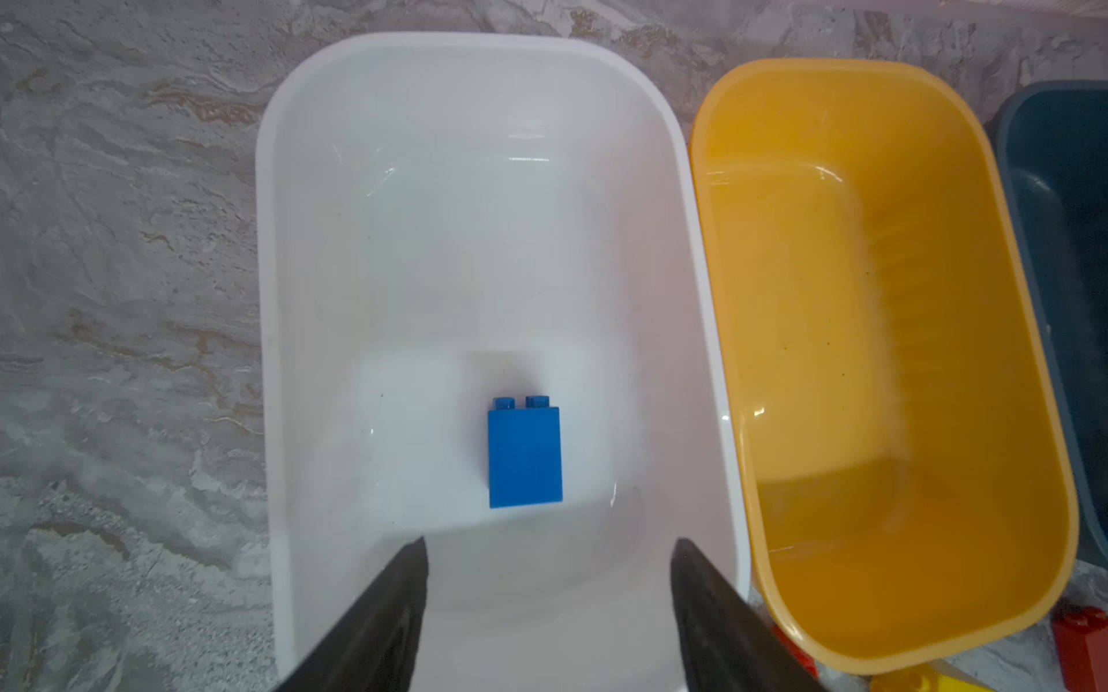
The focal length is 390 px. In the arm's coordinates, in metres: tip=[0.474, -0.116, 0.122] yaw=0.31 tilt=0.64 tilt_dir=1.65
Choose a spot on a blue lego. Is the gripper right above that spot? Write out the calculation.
Blue lego: pixel (525, 431)
Spot straight below the gripper: (516, 495)
Gap right in the image ≈ 0.003 m
Gap up in the image ≈ 0.025 m
Image right, in the arm's axes = (cos(yaw), sin(yaw)) = (cos(0.31), sin(0.31)) = (0.952, 0.305)
Image up, in the arm's axes = (-sin(yaw), cos(yaw)) = (-0.305, 0.952)
Move = gap right · image right + gap up · image up = 0.003 · (0.952, 0.305) + 0.025 · (-0.305, 0.952) = (-0.005, 0.025) m
Target = tip + move = (0.474, -0.116) + (-0.005, 0.025) = (0.469, -0.091) m
Distance to move = √((-0.005)² + 0.025²) = 0.025 m
Lined up (within 0.02 m)? 0.025 ≥ 0.02, so no
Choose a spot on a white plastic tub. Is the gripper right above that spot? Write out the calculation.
White plastic tub: pixel (482, 253)
Spot straight below the gripper: (516, 495)
Gap right in the image ≈ -0.017 m
Gap up in the image ≈ 0.110 m
Image right, in the arm's axes = (cos(yaw), sin(yaw)) = (cos(0.31), sin(0.31)) = (0.952, 0.305)
Image up, in the arm's axes = (-sin(yaw), cos(yaw)) = (-0.305, 0.952)
Move = gap right · image right + gap up · image up = -0.017 · (0.952, 0.305) + 0.110 · (-0.305, 0.952) = (-0.050, 0.100) m
Target = tip + move = (0.474, -0.116) + (-0.050, 0.100) = (0.424, -0.016) m
Distance to move = √((-0.050)² + 0.100²) = 0.112 m
Lined up (within 0.02 m)? 0.112 ≥ 0.02, so no
